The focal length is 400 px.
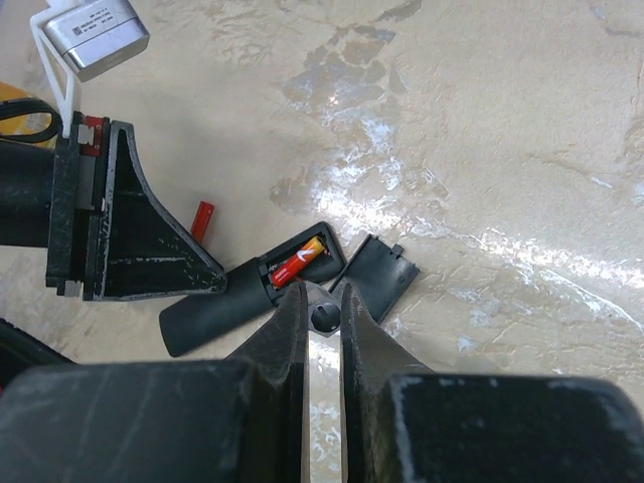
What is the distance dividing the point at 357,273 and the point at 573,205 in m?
0.125

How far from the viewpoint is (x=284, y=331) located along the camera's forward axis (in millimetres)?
98

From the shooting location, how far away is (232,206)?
30.3 centimetres

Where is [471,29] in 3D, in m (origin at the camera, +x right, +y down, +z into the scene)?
(0.090, -0.139, 0.250)

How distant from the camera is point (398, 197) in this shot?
25.0 centimetres

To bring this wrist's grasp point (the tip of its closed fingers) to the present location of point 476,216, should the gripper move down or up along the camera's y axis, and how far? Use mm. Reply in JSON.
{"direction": "up", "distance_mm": 36}

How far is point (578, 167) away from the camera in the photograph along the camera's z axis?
0.212 m

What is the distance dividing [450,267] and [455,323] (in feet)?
0.106

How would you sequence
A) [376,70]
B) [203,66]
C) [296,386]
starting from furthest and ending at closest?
[203,66]
[376,70]
[296,386]

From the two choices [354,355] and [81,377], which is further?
[354,355]

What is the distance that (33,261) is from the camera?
394 mm

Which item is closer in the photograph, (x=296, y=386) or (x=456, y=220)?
(x=296, y=386)

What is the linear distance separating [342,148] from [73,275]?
178 millimetres

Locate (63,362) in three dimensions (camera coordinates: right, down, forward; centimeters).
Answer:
(-23.5, 10.2, 34.6)

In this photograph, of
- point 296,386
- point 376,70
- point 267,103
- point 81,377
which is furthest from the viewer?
point 267,103

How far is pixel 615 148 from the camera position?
20.6 cm

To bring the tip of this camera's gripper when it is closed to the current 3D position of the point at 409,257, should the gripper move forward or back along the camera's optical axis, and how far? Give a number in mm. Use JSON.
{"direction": "forward", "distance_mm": 92}

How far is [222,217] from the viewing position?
30.4cm

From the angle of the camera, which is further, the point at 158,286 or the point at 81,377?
the point at 158,286

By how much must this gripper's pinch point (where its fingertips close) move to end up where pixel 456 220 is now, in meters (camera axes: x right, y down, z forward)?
(0.076, -0.034, 0.084)

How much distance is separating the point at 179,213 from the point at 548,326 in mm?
274

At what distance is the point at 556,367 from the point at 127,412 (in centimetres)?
22.0

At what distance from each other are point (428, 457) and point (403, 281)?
0.205 m

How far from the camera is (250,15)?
330 mm

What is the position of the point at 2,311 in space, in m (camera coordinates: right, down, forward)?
(-0.335, 0.065, 0.400)

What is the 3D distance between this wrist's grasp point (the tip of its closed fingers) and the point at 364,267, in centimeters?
10.0

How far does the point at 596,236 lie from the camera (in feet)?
0.667
